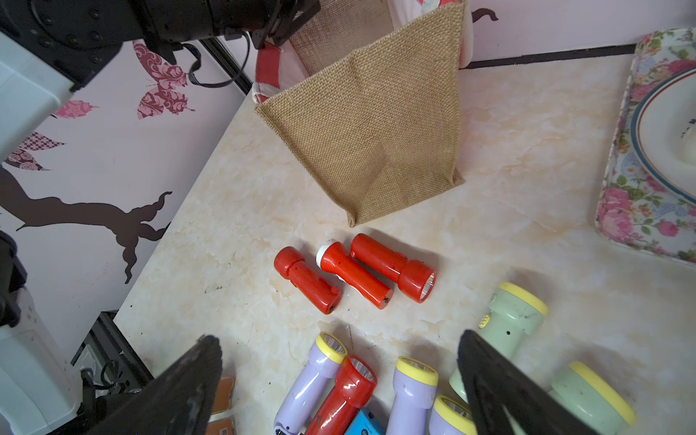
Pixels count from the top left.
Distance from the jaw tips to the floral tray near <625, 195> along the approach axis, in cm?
19.8 centimetres
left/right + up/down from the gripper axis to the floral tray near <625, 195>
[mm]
330 millimetres right / 25 millimetres down
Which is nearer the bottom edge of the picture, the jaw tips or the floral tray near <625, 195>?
the jaw tips
